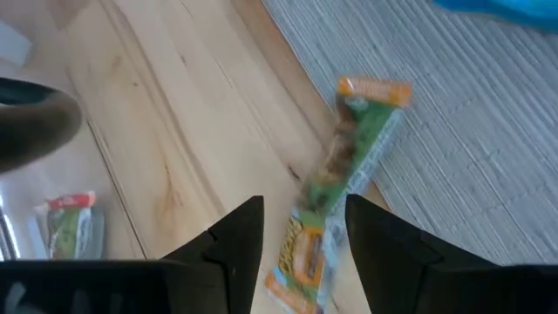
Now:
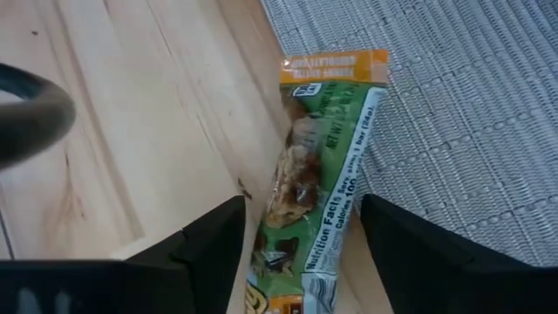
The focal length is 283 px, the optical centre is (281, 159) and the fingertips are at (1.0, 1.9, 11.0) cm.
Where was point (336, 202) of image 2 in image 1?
[357, 176]
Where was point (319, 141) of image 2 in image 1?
[355, 136]
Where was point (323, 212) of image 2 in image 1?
[348, 180]
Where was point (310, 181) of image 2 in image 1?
[344, 162]
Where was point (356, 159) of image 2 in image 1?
[376, 151]
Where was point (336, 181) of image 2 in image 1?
[361, 162]
